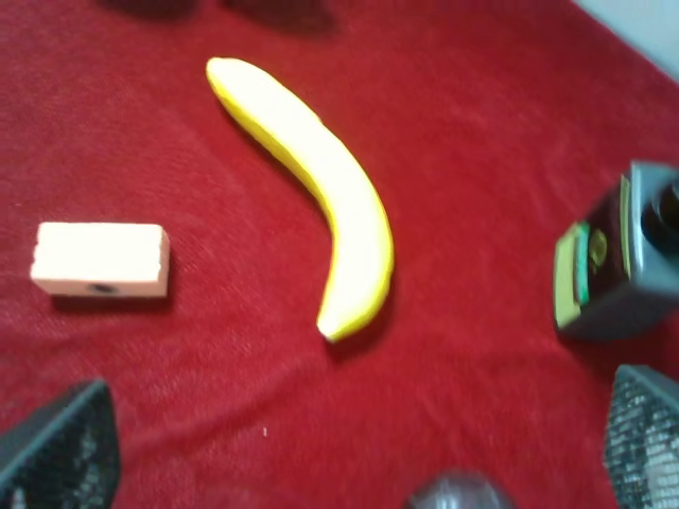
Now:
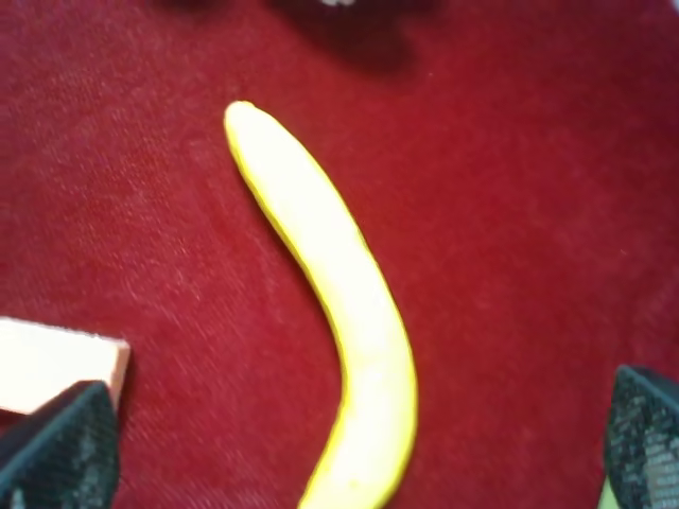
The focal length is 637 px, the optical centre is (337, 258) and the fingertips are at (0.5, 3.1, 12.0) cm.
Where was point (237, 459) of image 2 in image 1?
[265, 309]
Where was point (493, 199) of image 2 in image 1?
[417, 100]
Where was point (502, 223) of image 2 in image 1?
[427, 114]
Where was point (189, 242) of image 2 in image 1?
[198, 168]
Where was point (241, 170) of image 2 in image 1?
[227, 104]
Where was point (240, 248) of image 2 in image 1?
[238, 166]
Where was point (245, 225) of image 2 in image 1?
[239, 150]
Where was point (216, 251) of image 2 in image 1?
[220, 171]
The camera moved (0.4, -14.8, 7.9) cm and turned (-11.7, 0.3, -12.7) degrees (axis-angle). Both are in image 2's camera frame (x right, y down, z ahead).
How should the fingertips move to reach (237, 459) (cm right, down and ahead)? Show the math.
Same point in image 1: (265, 309)
Lens distortion: small
Without the rotation = (265, 309) rotated by (11.7, -0.3, 12.7) degrees = (266, 162)
Shift in y = 162 - 459 = -297 px
Pixels from centre = 162 - 258 = -96 px
Depth = (focal length · move down - pixels from centre · move ahead) / shift = (637 · (-14.8) - (-96) · 7.9) / (-297) = (-9427.6 - (-758.4)) / (-297) = -8669.2 / (-297) = 29.2 cm
Right of the camera = (x - centre x) · depth / focal length = (237 - 337) · 29.2 / 637 = -4.6 cm
Down from the camera = (y - centre y) · depth / focal length = (459 - 258) · 29.2 / 637 = 9.2 cm
From the fingertips = (right, down, depth) - fingertips = (-4.6, 9.2, 29.2) - (0.5, 3.1, 12.0) = (-5.1, 6.1, 17.2) cm
Is that point where the fingertips would close? no
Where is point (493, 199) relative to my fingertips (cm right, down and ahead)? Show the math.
Same point in image 1: (417, 100)
Lens distortion: small
Without the rotation = (417, 100) rotated by (11.7, -0.3, 12.7) degrees = (470, -23)
Shift in y = -23 - 199 = -222 px
Pixels from centre = -23 - 258 = -281 px
Depth = (focal length · move down - pixels from centre · move ahead) / shift = (637 · (-14.8) - (-281) · 7.9) / (-222) = (-9427.6 - (-2219.9)) / (-222) = -7207.7 / (-222) = 32.5 cm
Right of the camera = (x - centre x) · depth / focal length = (493 - 337) · 32.5 / 637 = 8.0 cm
Down from the camera = (y - centre y) · depth / focal length = (199 - 258) · 32.5 / 637 = -3.0 cm
From the fingertips = (right, down, depth) - fingertips = (8.0, -3.0, 32.5) - (0.5, 3.1, 12.0) = (7.5, -6.1, 20.5) cm
Is that point where the fingertips would close? no
